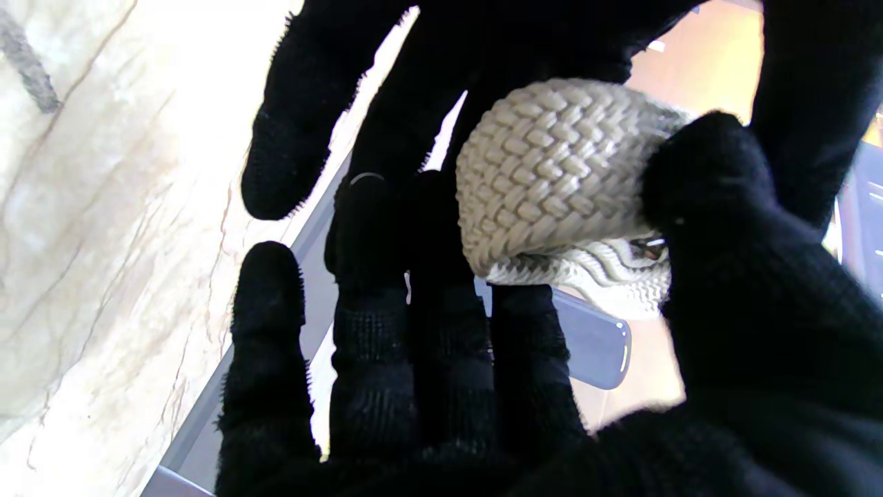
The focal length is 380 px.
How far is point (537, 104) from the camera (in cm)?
7.8
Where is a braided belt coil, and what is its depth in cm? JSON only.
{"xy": [562, 143], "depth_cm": 7.5}
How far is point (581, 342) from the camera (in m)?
0.406
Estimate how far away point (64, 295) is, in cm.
17.7
